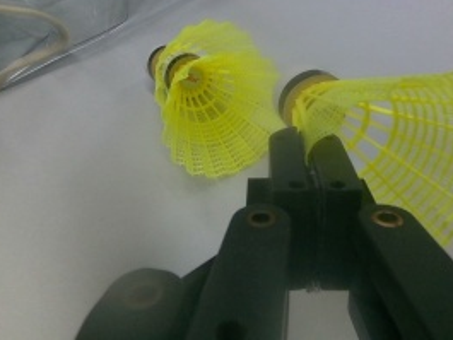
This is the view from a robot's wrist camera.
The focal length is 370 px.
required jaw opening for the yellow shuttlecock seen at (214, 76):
5.9 cm
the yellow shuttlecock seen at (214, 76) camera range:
21.1 cm
